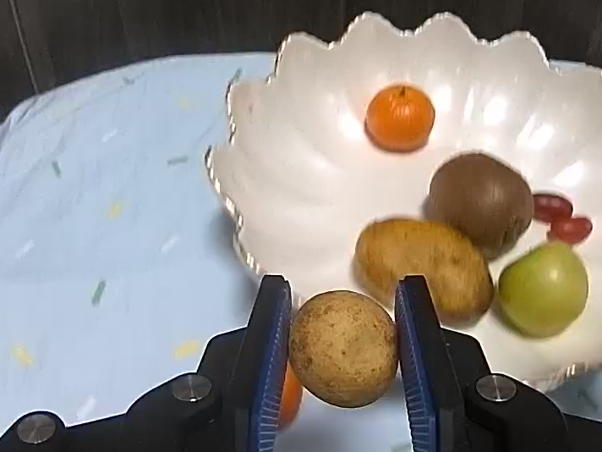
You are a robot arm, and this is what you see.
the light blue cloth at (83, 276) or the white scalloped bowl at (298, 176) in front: light blue cloth
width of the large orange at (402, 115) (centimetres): 4.5
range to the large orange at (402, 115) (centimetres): 34.1
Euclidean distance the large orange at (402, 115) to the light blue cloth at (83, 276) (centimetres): 22.4
